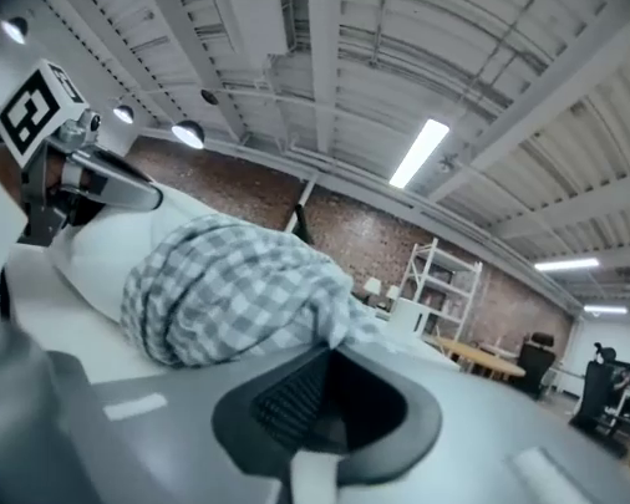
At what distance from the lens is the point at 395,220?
121.64 inches

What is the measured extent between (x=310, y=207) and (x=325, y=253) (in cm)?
85.5

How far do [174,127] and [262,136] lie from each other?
1836 millimetres

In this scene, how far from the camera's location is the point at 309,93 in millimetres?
2051

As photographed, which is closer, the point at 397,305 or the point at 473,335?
the point at 397,305

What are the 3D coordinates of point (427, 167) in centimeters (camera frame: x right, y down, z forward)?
(164.7, -127.0, 236.6)

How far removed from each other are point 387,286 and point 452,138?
92.28 inches

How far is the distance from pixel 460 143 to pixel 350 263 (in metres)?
2.319

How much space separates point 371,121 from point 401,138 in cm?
62.7

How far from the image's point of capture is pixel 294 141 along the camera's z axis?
285.8 cm

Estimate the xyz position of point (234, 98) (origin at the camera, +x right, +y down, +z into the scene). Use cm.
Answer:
(-142.6, -260.3, 260.9)

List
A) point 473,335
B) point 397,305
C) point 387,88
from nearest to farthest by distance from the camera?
point 397,305
point 387,88
point 473,335

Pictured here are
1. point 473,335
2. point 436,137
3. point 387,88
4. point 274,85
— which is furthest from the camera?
point 473,335

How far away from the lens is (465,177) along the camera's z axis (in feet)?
5.757

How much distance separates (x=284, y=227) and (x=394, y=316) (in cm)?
262.9

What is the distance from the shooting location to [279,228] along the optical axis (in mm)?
3247

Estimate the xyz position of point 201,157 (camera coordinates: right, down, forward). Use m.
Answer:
(-2.551, -2.076, 3.641)

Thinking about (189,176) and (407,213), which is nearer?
(407,213)

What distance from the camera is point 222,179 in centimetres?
349.4

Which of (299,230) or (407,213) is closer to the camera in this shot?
(299,230)

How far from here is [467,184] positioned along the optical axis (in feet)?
7.223

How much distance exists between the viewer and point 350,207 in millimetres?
3192

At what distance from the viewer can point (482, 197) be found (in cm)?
223.5
